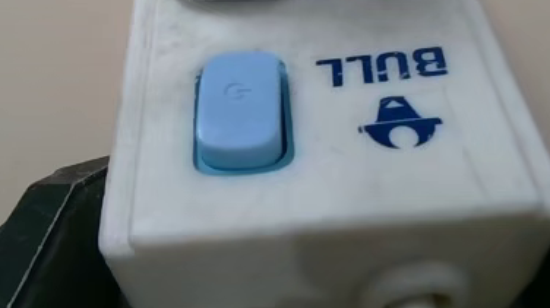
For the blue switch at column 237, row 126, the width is 1.1 centimetres.
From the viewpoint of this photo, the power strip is 6.7 centimetres away.
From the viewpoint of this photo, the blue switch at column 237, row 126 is 7.2 centimetres away.
